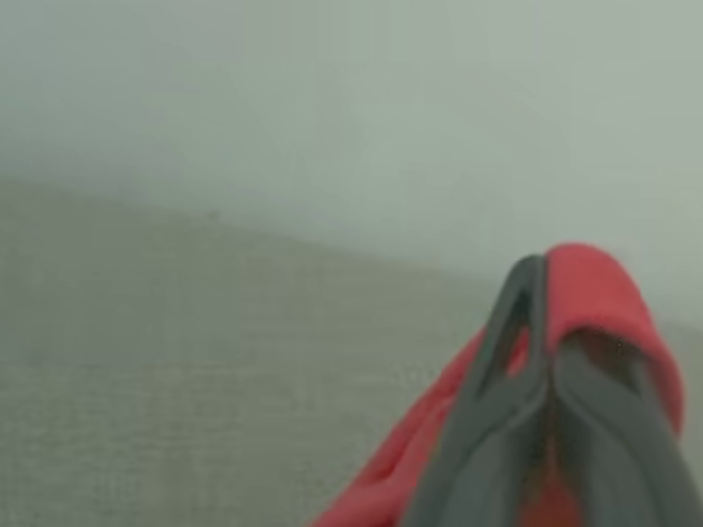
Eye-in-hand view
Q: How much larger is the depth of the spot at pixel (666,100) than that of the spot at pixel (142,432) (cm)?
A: ~28 centimeters
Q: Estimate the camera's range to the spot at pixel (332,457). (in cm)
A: ~29 centimeters
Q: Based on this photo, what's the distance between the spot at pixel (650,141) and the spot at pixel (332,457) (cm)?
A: ~41 centimeters
